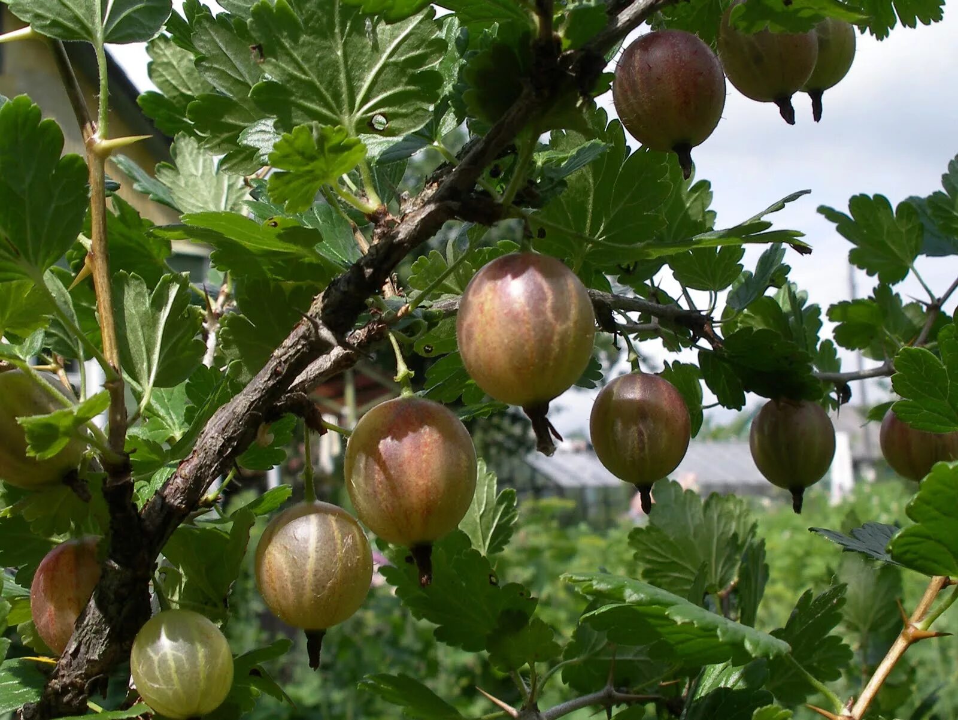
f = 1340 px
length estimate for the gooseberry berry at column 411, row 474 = 2.5 centimetres
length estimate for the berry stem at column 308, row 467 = 1.2 centimetres
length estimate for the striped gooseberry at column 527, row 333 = 2.5 centimetres
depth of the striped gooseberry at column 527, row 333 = 16.8 centimetres
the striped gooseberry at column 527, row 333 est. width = 1.7 centimetres
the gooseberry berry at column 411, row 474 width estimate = 1.7 centimetres
